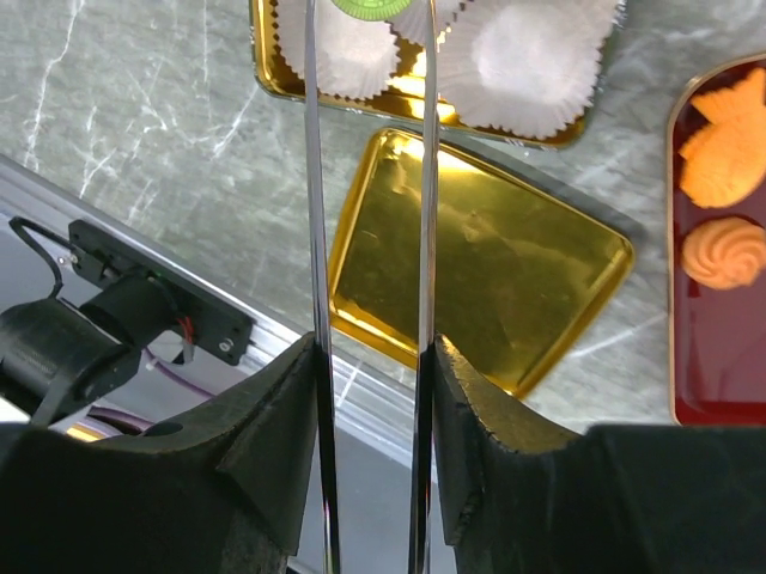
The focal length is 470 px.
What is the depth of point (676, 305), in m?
0.284
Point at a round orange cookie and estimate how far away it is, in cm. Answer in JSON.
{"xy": [724, 251], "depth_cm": 24.9}
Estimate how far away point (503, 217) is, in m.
0.296
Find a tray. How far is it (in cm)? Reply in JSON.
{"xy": [528, 268], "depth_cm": 30.9}
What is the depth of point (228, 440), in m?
0.068
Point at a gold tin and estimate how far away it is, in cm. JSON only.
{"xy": [400, 102], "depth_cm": 25.1}
